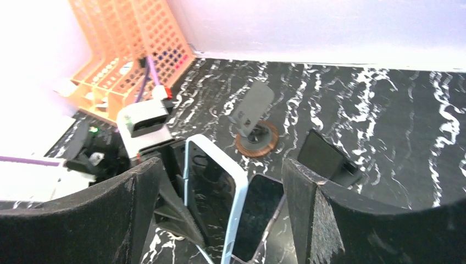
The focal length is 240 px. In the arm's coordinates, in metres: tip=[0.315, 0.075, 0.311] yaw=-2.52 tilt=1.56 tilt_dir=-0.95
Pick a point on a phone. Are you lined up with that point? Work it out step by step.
Phone: at (214, 175)
Going straight down, the gripper lands at: (242, 195)
Error right in the picture ≈ -0.025 m
Error up in the picture ≈ 0.023 m
Picture right, in the arm's axes = (cos(yaw), sin(yaw)) = (cos(-2.52), sin(-2.52)) = (-0.813, -0.582)
Picture up, in the arm's axes = (-sin(yaw), cos(yaw)) = (0.582, -0.813)
Move = error right × picture right + error up × picture up = -0.025 × (-0.813, -0.582) + 0.023 × (0.582, -0.813) = (0.034, -0.004) m
Target = tip + move = (0.315, 0.075) + (0.034, -0.004) = (0.349, 0.071) m
Distance to move = √(0.034² + (-0.004)²) = 0.034 m
Lined up (within 0.02 m)? 0.034 ≥ 0.02, so no
